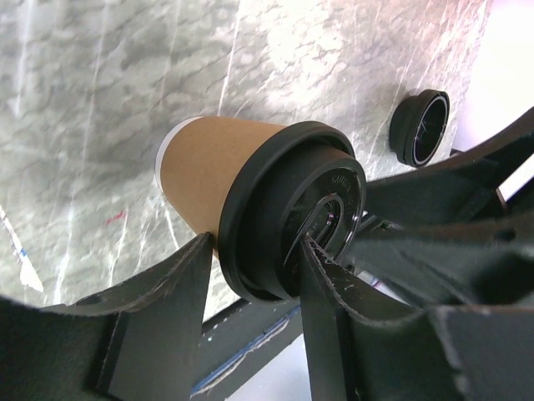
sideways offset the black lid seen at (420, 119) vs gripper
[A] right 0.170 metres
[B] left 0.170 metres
[A] right 0.170 metres
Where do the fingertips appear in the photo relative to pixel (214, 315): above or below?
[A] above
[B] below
[A] above
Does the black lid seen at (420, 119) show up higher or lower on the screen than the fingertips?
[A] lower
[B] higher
[B] higher
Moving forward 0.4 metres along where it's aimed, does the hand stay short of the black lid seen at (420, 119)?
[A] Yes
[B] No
[B] No
